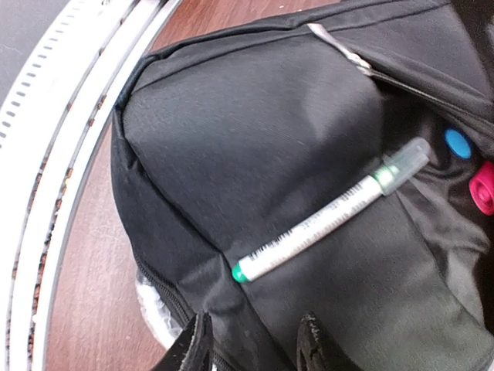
Which would be closer to the fingertips, the metal rail at (54,154) or the bag at (255,139)?
bag
